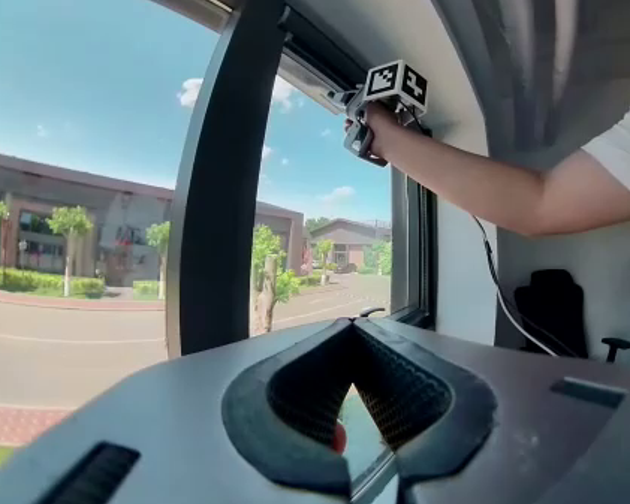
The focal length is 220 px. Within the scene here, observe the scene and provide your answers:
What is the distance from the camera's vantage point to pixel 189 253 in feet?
0.952

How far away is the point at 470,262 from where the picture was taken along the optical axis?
829 millimetres

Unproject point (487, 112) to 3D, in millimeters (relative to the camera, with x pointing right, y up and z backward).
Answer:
(1059, 834, -981)

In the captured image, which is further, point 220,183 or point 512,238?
point 512,238

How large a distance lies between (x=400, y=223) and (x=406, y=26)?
0.738 m

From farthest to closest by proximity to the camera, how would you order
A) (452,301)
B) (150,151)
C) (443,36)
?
(452,301) > (443,36) > (150,151)

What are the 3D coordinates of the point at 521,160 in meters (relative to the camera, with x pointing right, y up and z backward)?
(1.699, 0.692, -1.303)

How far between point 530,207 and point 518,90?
117.4 cm

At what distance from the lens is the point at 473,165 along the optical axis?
26.3 centimetres

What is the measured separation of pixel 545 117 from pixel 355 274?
161.5 cm

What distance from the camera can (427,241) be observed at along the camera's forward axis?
92.2 cm

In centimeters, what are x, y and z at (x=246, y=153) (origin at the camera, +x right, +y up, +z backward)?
(-11.4, 15.4, -33.7)

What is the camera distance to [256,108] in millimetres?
337

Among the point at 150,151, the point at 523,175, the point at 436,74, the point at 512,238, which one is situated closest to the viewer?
the point at 523,175

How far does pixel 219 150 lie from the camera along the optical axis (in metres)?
0.304

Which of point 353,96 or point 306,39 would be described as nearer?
point 353,96

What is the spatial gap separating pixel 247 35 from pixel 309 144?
0.302 m

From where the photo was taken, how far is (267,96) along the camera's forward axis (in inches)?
13.71

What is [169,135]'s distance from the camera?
32.2 centimetres

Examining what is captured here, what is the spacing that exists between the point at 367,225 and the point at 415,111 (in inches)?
19.58

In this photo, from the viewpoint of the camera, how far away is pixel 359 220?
72.6 cm

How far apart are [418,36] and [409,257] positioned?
0.855 m

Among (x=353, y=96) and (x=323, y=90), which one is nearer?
(x=353, y=96)
